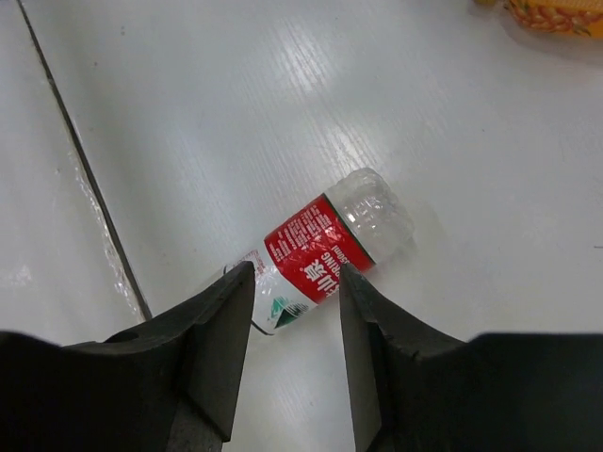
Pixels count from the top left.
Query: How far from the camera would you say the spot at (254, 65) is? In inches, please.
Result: 12.4
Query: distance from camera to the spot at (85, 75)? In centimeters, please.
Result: 34.4
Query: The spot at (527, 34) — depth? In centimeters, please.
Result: 28.0
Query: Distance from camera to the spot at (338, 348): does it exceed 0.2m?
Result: yes
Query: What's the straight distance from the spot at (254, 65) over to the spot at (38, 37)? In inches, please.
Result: 8.8
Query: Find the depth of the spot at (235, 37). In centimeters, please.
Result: 32.1
